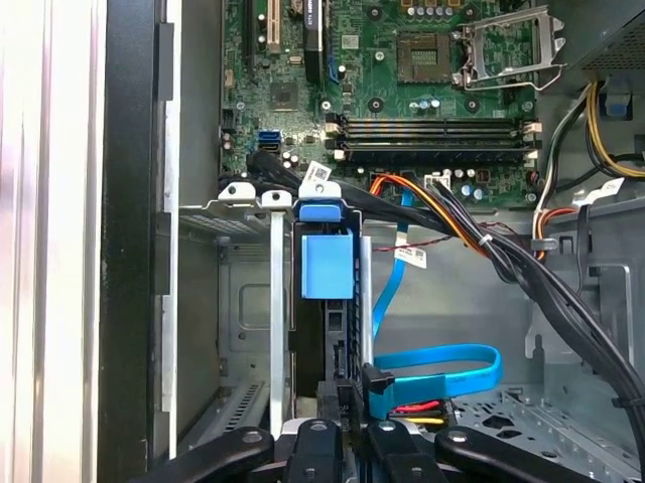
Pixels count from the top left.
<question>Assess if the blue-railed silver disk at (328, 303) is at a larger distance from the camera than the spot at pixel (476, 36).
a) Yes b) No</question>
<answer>b) No</answer>
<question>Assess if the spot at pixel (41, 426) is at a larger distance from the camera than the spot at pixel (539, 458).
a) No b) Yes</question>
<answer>b) Yes</answer>
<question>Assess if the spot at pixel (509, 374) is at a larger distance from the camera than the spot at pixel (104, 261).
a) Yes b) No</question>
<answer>a) Yes</answer>
